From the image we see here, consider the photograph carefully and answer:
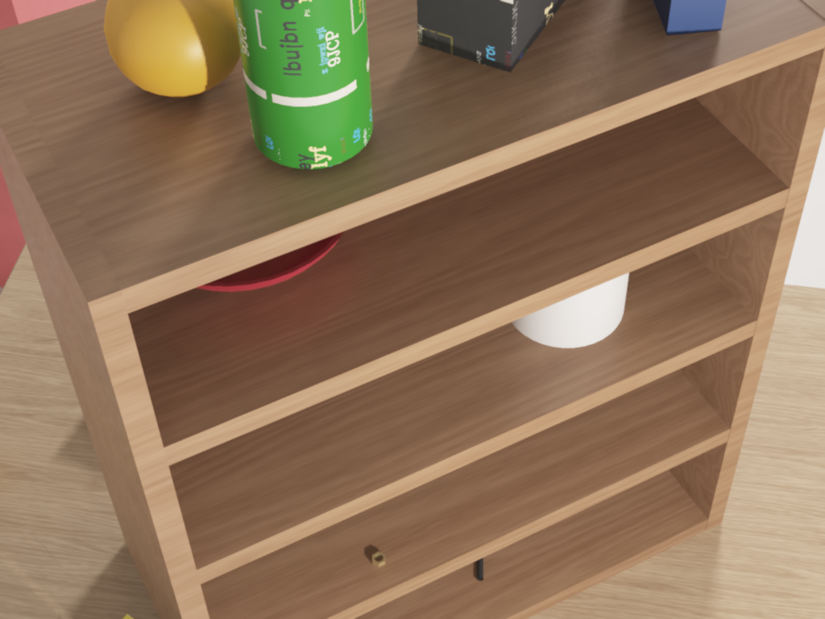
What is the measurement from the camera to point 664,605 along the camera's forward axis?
118.2 cm

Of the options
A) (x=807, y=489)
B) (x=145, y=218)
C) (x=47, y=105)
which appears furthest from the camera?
(x=807, y=489)

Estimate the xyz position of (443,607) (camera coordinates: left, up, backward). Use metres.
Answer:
(-0.026, -0.252, -1.166)

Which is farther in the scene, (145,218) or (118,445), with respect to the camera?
(118,445)

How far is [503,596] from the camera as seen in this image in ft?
3.84

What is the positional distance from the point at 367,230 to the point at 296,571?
29.1 cm

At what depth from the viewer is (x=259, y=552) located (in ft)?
2.98

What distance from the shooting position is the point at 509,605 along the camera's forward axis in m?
1.17

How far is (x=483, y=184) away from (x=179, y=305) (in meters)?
0.22

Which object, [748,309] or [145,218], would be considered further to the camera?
[748,309]

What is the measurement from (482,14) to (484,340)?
0.30 meters

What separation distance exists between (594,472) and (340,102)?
0.48 meters

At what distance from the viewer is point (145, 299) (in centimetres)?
70.1

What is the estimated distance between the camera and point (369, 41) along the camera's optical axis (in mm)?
819

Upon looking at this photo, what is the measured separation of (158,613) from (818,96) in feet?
2.26

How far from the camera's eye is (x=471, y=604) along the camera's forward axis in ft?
3.83

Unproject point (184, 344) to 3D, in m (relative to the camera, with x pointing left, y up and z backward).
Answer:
(0.139, -0.021, -0.840)

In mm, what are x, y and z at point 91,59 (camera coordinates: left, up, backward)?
(190, 148, -814)

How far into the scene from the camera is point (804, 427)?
1.30m

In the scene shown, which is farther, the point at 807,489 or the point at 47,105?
the point at 807,489

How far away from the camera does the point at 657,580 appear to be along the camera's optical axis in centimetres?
119.8

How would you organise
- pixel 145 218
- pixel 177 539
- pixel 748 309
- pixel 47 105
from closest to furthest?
pixel 145 218 → pixel 47 105 → pixel 177 539 → pixel 748 309

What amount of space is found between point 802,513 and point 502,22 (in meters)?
0.65
